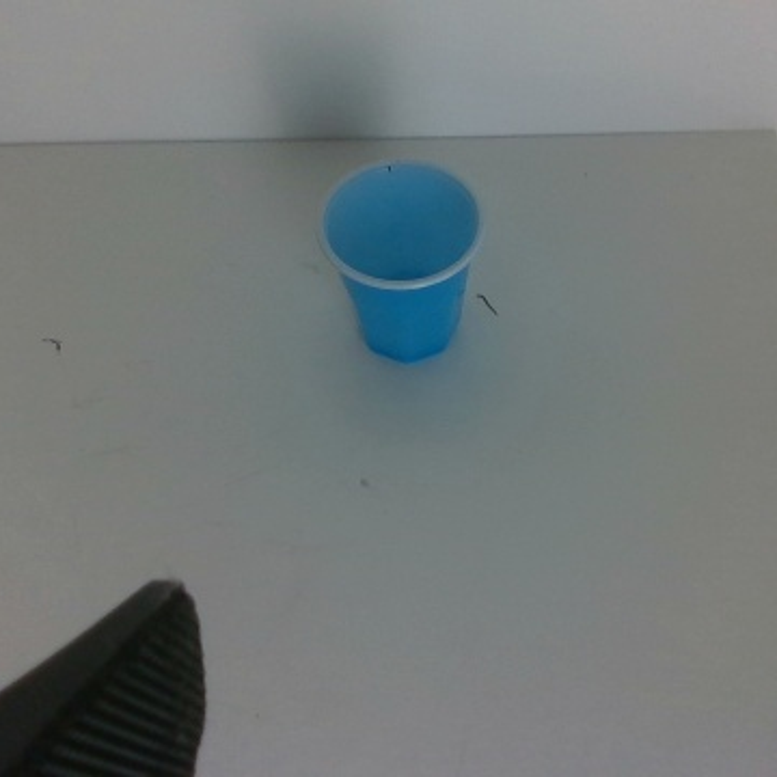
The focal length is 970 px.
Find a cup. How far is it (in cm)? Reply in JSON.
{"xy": [402, 225], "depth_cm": 46.6}
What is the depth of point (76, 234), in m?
0.521
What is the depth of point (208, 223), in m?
0.525
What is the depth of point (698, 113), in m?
0.544
